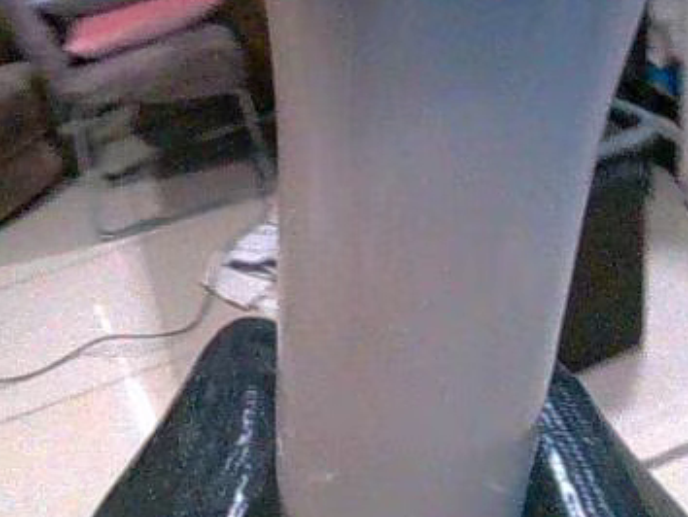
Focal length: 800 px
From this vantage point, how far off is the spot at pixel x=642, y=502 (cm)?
Approximately 6.3cm.
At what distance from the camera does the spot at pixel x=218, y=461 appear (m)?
It's about 0.063m away.
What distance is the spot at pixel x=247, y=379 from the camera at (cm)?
The camera is 7.0cm from the spot at pixel x=247, y=379.
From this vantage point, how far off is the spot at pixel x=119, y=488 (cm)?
Estimated at 6.5cm.
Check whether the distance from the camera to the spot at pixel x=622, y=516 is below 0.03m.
nope
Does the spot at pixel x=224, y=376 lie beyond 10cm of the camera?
nope
